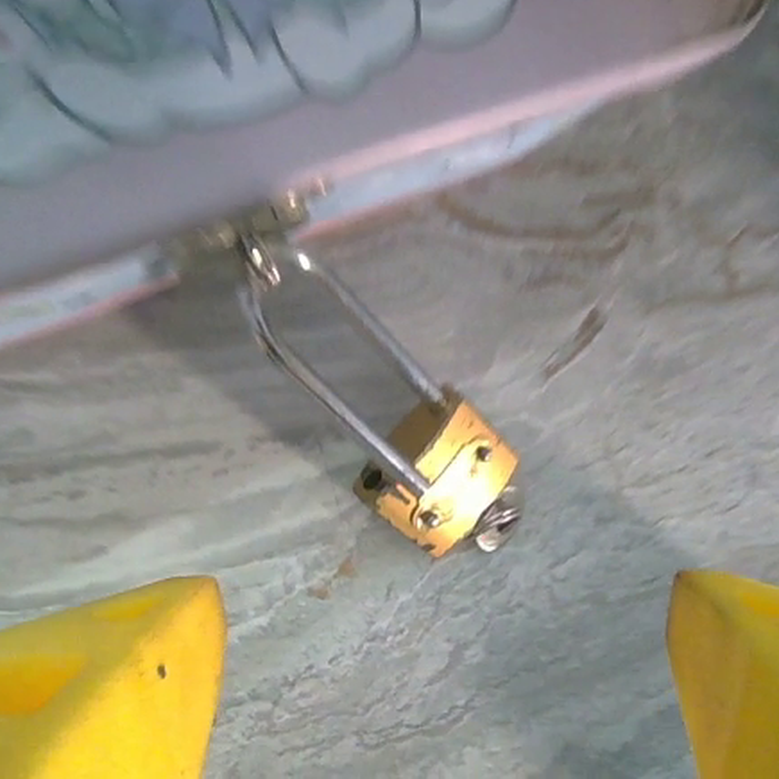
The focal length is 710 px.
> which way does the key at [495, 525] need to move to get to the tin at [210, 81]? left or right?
Left
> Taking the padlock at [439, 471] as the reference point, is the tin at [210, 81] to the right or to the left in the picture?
Left
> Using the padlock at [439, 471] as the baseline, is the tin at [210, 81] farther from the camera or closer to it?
Closer
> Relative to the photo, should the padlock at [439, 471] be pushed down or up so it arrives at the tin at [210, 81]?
Up
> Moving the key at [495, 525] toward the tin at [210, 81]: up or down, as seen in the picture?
Up
